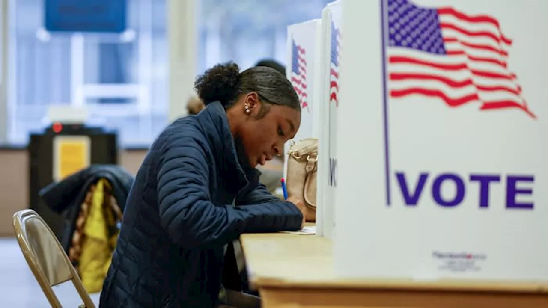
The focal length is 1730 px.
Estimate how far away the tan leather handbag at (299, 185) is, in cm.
525.3
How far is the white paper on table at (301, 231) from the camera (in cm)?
456.0
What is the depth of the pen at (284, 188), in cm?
539.1
